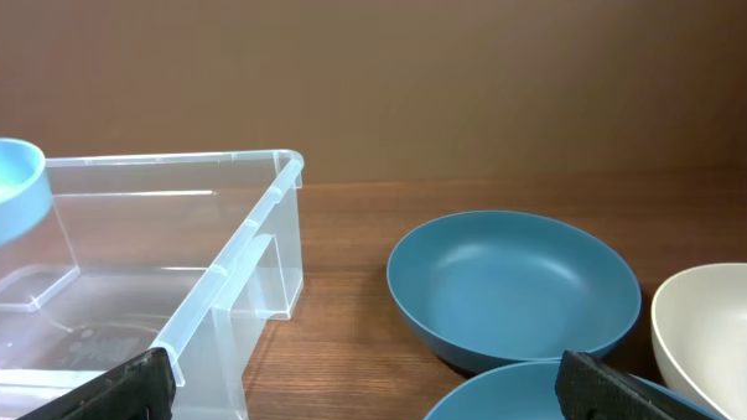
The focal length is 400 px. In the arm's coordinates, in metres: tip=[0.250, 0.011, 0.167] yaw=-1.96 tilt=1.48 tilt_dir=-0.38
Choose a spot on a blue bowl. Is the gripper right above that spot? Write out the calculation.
Blue bowl: pixel (515, 290)
Going straight down, the gripper lands: below the picture
Gap right in the picture: about 0.121 m
Gap up in the picture: about 0.235 m
Picture right, in the arm's axes = (cos(yaw), sin(yaw)) = (cos(-1.96), sin(-1.96)) = (-0.379, -0.925)
Picture up, in the arm's axes = (-sin(yaw), cos(yaw)) = (0.925, -0.379)
Move = gap right * picture right + gap up * picture up = 0.121 * (-0.379, -0.925) + 0.235 * (0.925, -0.379) = (0.172, -0.201) m
Goal = tip + move = (0.250, 0.011) + (0.172, -0.201) = (0.422, -0.190) m
Length of the move = sqrt(0.172^2 + (-0.201)^2) = 0.265 m
Lined up (within 0.02 m)? 0.265 >= 0.02, so no
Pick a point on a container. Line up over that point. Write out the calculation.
Container: pixel (157, 260)
Going straight down, the gripper lands: below the picture
Gap right in the picture: about -0.257 m
Gap up in the picture: about 0.299 m
Picture right, in the arm's axes = (cos(yaw), sin(yaw)) = (cos(-1.96), sin(-1.96)) = (-0.379, -0.925)
Picture up, in the arm's axes = (-sin(yaw), cos(yaw)) = (0.925, -0.379)
Move = gap right * picture right + gap up * picture up = -0.257 * (-0.379, -0.925) + 0.299 * (0.925, -0.379) = (0.374, 0.124) m
Goal = tip + move = (0.250, 0.011) + (0.374, 0.124) = (0.624, 0.135) m
Length of the move = sqrt(0.374^2 + 0.124^2) = 0.394 m
Already lined up (within 0.02 m)? 0.394 >= 0.02, so no
